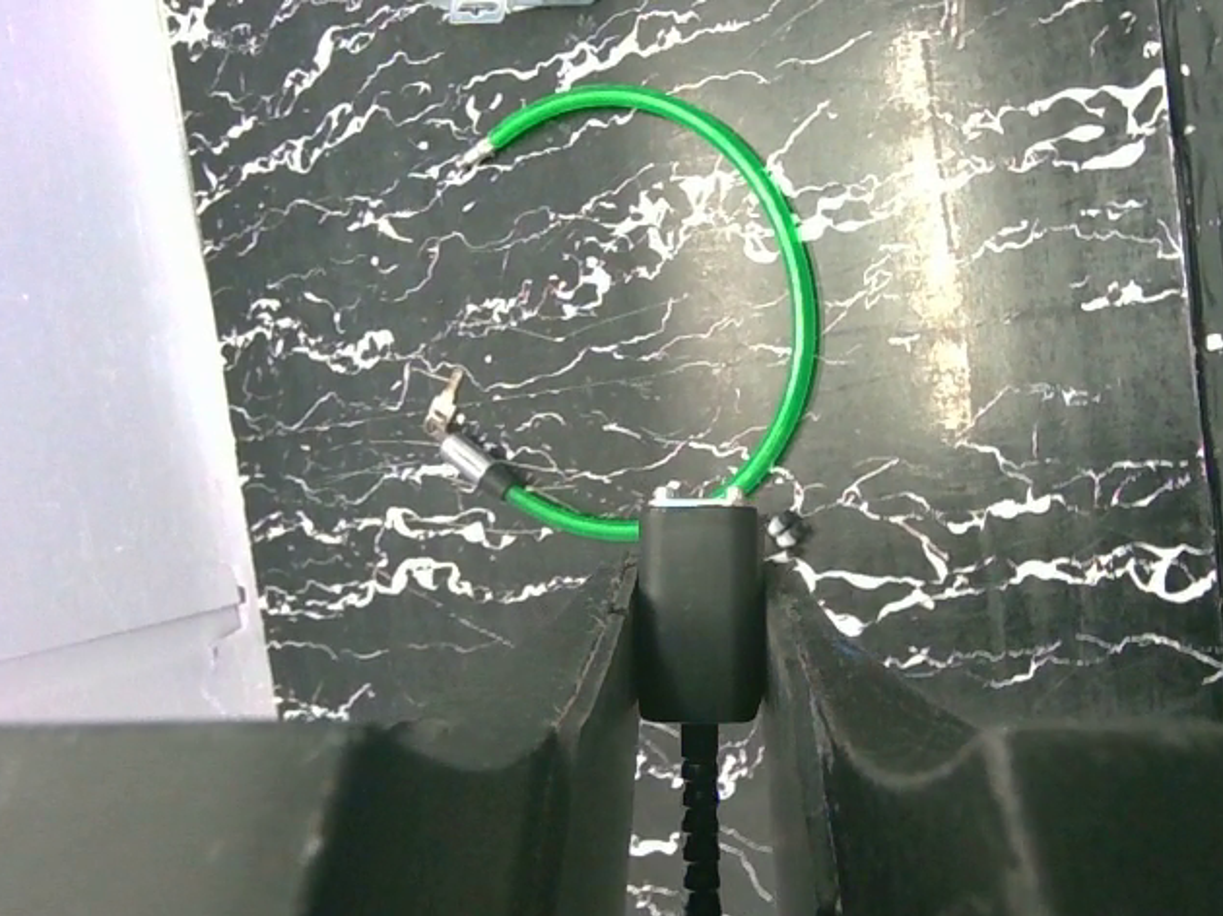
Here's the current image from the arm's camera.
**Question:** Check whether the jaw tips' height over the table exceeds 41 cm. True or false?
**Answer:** false

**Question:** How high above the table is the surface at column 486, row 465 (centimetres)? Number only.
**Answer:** 1.5

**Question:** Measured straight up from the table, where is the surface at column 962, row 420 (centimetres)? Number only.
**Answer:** 0.0

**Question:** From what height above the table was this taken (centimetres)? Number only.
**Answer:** 44.5

